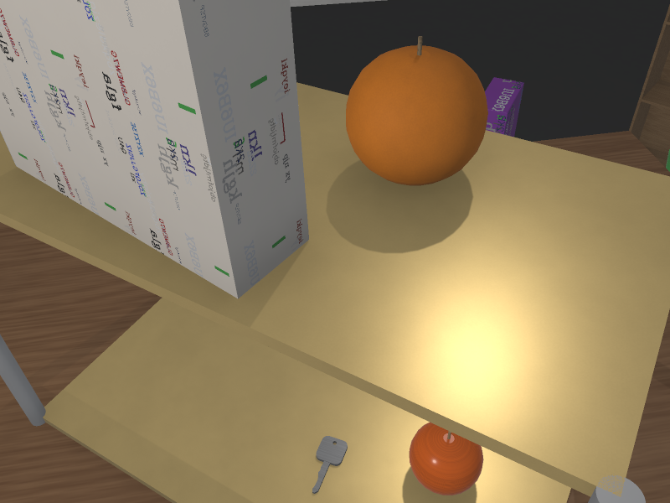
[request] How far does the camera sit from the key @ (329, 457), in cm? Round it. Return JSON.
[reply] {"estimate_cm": 59}
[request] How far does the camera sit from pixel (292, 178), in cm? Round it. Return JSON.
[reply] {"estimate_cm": 31}
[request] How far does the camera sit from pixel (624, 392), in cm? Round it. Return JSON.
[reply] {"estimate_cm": 27}
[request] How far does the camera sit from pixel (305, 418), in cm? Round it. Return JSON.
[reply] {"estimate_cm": 63}
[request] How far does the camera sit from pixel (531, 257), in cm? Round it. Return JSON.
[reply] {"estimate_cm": 33}
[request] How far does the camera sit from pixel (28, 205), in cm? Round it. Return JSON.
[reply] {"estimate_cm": 38}
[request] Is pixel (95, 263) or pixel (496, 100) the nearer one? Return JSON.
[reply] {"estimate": "pixel (95, 263)"}
